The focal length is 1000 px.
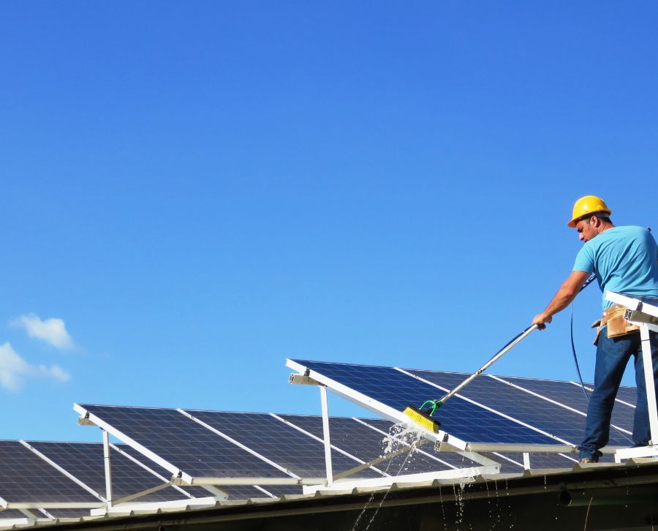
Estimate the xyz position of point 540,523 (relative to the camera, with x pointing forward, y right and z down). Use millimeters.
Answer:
(7508, 1589, 1935)

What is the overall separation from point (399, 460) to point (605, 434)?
7350mm

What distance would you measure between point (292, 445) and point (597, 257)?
7.66 metres

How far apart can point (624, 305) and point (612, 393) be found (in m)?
0.72

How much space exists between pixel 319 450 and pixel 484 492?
7544mm

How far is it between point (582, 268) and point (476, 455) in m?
1.88

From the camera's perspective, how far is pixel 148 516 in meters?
9.52

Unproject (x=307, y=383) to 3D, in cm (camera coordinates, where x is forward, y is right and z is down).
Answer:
(1034, -22, 122)

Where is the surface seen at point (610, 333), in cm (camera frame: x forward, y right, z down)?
(778, 219, 53)

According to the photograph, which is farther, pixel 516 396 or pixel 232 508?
pixel 516 396

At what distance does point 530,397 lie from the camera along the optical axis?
12.1 m

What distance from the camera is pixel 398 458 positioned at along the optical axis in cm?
1508

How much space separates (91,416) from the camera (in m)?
12.8

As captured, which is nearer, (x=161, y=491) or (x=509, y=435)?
(x=509, y=435)

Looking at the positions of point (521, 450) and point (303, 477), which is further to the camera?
point (303, 477)

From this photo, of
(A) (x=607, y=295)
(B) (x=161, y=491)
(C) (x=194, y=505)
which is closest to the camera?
(A) (x=607, y=295)

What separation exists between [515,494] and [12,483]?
31.9 ft

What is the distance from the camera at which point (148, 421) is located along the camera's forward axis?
13.5m

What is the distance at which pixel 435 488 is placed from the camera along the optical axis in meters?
7.61

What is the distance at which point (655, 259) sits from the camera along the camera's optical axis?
8047 mm

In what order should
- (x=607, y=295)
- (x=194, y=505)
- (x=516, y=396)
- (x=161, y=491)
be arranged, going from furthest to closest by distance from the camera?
(x=161, y=491)
(x=516, y=396)
(x=194, y=505)
(x=607, y=295)

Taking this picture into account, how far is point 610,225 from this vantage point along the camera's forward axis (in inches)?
326

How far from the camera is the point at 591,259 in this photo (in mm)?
8000
